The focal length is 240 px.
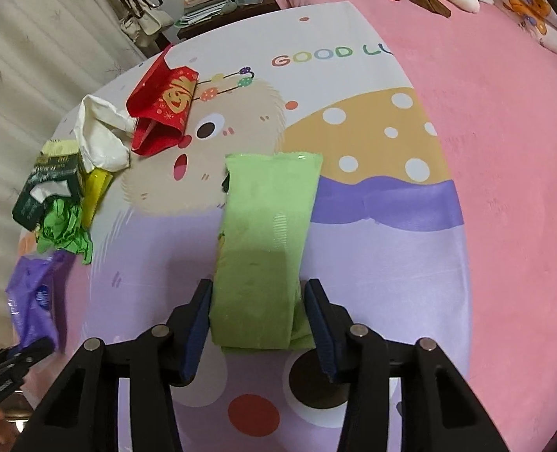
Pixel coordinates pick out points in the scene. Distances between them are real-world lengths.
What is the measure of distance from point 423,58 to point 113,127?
12.53 inches

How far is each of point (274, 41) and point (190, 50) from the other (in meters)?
0.137

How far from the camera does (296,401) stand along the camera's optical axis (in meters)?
0.109

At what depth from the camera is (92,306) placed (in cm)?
16.3

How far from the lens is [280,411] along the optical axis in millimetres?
108

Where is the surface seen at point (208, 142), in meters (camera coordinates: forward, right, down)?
(0.180, -0.057, -0.068)

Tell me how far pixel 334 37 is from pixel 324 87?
9.3cm

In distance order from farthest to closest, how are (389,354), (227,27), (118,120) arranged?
(227,27)
(118,120)
(389,354)

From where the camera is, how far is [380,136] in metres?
0.145

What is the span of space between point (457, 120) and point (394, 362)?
0.581 ft

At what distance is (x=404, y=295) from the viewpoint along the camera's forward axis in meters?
0.114

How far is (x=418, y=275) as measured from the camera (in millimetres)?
115

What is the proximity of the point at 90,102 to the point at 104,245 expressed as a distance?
14.0 cm

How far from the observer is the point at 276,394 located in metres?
0.113

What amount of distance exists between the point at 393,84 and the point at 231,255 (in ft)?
0.596

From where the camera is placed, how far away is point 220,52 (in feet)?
0.756

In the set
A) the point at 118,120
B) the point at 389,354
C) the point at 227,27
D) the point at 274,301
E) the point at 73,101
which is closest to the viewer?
the point at 389,354

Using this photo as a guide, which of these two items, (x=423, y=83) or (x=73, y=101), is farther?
(x=73, y=101)

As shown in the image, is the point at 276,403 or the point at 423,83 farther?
the point at 423,83

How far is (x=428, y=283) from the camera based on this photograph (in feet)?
0.368

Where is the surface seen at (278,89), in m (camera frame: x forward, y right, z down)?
(0.181, 0.002, -0.117)

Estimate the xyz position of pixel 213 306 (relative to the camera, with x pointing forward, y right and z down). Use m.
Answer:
(0.107, -0.030, 0.039)

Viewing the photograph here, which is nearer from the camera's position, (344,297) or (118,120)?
(344,297)
